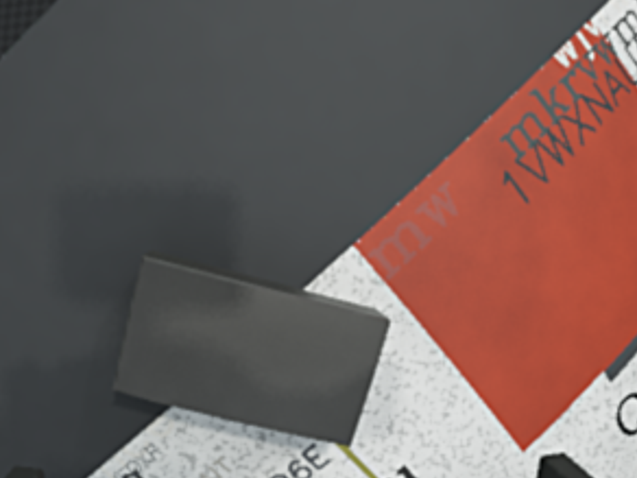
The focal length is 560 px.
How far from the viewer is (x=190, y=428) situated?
8.30 inches

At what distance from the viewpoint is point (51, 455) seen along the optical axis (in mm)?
203

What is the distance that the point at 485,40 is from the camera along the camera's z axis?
0.722ft

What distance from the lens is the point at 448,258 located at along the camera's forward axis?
0.222 m

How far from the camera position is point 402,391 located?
0.731ft

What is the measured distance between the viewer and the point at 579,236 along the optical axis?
23.1 centimetres

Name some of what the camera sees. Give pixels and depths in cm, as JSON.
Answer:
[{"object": "block", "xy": [249, 350], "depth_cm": 18.7}]
